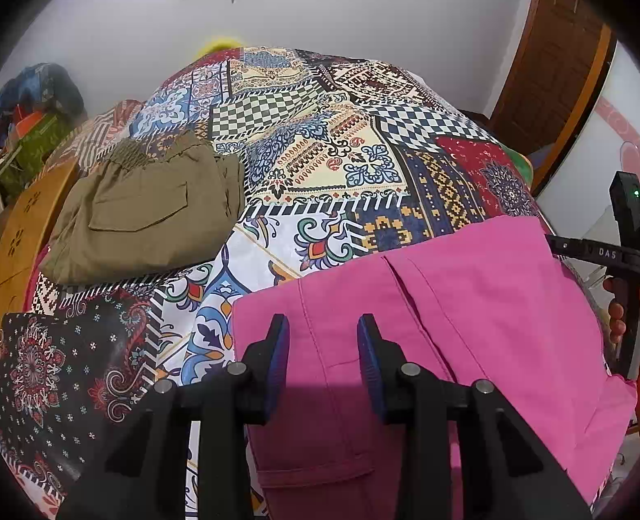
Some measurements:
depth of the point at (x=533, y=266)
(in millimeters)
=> 137 mm.
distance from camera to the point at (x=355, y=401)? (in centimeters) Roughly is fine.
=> Approximately 10 cm.
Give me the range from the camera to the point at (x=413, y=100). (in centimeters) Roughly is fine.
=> Close to 35 cm.
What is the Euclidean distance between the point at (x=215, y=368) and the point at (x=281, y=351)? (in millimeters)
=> Around 60 mm, point to point.
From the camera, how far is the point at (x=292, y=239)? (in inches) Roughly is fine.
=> Roughly 7 in from the viewpoint.
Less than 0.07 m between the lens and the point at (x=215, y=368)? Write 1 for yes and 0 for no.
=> 0
